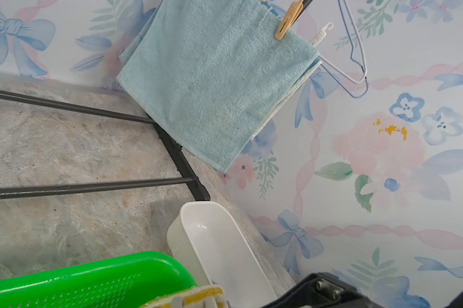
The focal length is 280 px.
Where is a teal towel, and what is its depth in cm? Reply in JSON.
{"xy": [211, 74], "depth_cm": 53.2}
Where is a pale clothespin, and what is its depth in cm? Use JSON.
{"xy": [295, 8], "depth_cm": 43.9}
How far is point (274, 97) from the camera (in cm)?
50.6
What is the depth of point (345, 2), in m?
0.68
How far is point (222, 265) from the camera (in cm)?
57.8
